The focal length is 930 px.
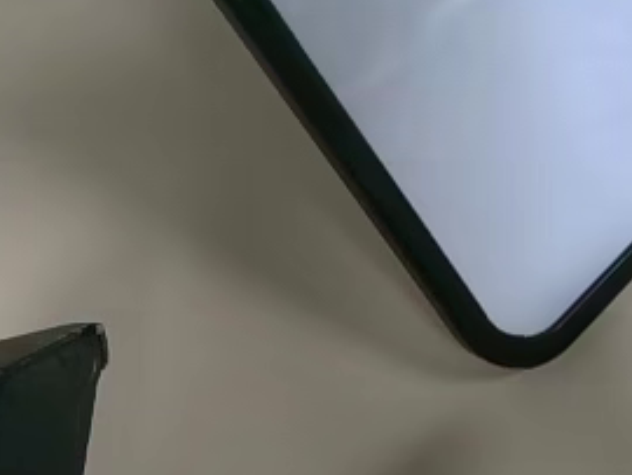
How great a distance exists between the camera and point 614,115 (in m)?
0.132

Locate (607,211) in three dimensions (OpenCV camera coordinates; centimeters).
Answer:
(4.1, -0.4, 13.1)

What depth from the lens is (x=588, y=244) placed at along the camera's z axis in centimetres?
12.9

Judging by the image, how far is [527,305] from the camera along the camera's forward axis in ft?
0.412

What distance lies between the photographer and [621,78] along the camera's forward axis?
13.3cm

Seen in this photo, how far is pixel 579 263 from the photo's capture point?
128mm

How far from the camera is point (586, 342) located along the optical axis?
0.459 ft

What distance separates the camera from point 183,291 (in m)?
0.137

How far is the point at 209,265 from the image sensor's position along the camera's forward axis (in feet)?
0.453

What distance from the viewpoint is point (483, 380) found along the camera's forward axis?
0.449ft

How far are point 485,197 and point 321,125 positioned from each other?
2.5 cm

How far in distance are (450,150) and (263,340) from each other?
0.039 meters

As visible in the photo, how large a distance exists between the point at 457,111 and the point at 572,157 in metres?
0.019

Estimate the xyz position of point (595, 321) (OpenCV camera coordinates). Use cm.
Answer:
(4.3, 1.3, 14.2)

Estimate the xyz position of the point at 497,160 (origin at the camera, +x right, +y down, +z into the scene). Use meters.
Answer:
(0.025, -0.010, 0.125)
